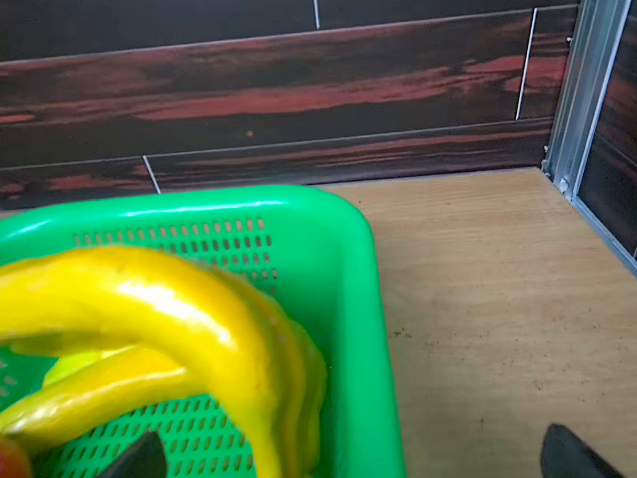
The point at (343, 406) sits 5.4 in from the camera.
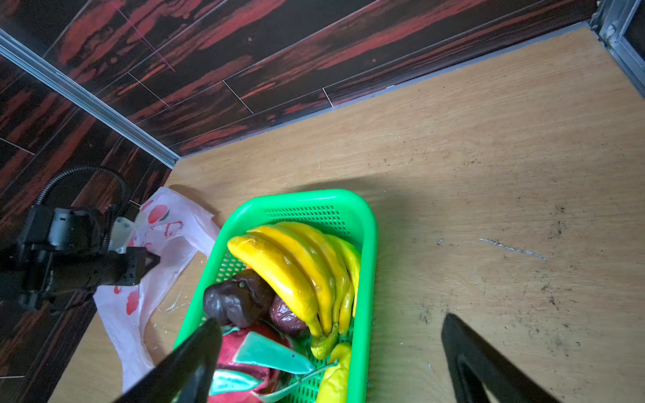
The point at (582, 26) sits 14.7 in from the camera.
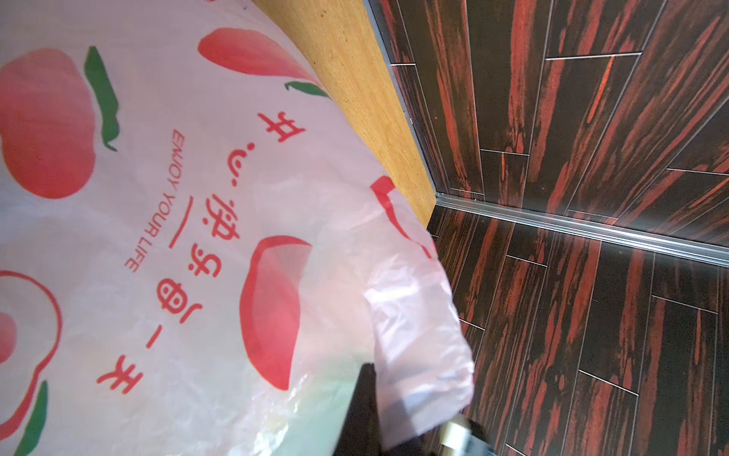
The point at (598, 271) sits 27.2 in from the camera.
